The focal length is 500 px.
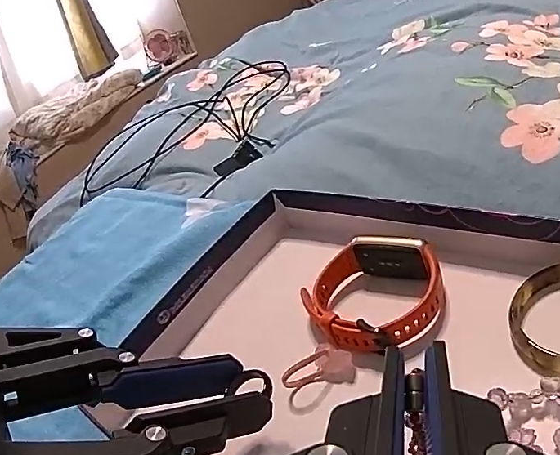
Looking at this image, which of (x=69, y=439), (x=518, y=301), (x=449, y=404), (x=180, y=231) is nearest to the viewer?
(x=449, y=404)

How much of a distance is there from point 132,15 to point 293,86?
201.2 cm

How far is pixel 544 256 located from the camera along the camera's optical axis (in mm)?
219

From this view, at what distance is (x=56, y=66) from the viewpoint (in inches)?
92.47

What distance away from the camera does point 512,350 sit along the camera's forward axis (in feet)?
0.651

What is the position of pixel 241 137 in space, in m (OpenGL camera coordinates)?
(-0.066, 0.146, -0.819)

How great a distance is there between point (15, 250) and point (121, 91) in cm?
86.0

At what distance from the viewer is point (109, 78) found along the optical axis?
2229 millimetres

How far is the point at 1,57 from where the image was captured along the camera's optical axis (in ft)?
6.913

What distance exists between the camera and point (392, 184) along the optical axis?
471 millimetres

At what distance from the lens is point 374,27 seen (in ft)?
3.178

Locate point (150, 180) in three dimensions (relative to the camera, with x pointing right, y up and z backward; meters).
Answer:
(-0.219, 0.078, -0.824)

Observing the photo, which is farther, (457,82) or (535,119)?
(457,82)

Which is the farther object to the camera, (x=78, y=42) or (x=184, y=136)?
(x=78, y=42)

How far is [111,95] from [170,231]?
2.028 metres

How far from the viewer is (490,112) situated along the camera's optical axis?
1.513ft

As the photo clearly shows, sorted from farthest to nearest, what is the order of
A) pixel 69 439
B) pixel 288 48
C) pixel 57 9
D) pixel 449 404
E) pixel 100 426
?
pixel 57 9 → pixel 288 48 → pixel 69 439 → pixel 100 426 → pixel 449 404

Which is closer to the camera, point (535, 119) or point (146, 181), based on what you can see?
point (535, 119)

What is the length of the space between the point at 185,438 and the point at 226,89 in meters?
0.955

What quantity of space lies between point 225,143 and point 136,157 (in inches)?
8.08

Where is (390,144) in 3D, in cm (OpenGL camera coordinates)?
(11.1, 8.6, -50.0)

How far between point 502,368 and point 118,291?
0.891ft

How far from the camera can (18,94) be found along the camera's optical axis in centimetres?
222.2
